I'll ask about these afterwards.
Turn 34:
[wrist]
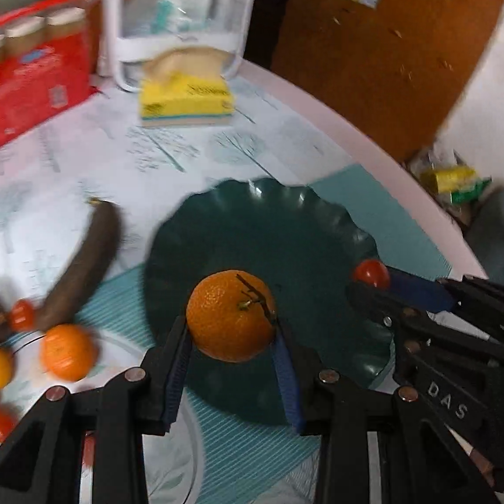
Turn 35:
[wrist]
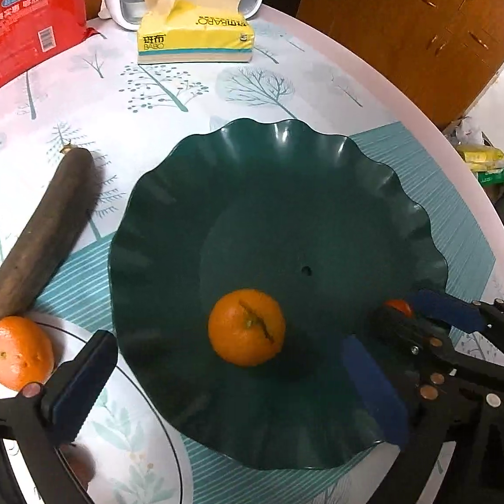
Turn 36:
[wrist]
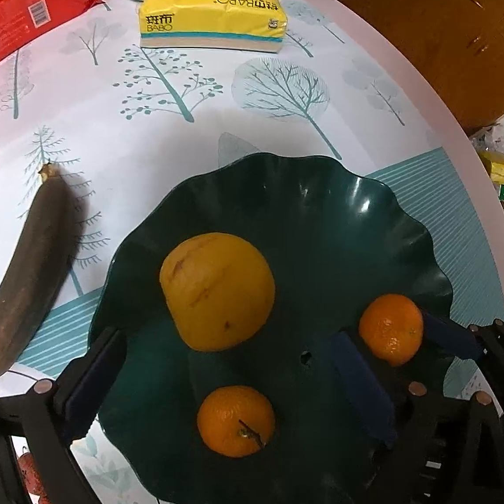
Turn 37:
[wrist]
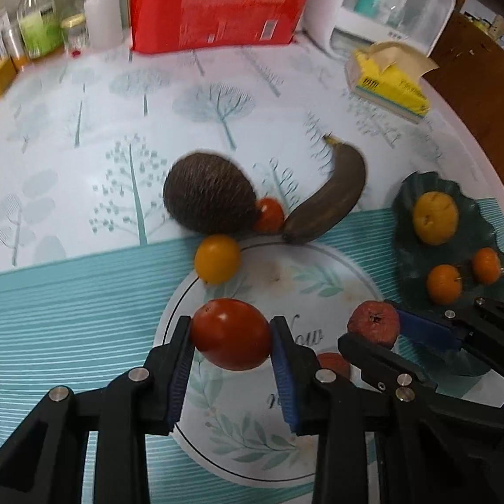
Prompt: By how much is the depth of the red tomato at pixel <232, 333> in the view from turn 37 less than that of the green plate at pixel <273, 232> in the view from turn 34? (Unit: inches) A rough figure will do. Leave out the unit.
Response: 7

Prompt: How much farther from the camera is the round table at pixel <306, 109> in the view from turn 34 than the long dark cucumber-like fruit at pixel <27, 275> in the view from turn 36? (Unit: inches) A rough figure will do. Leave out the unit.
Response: 13

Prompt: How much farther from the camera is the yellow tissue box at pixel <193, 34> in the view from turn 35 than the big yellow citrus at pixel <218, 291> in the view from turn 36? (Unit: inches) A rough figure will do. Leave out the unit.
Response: 5

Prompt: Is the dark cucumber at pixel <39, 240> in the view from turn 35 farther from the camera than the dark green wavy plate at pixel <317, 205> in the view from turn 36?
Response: no

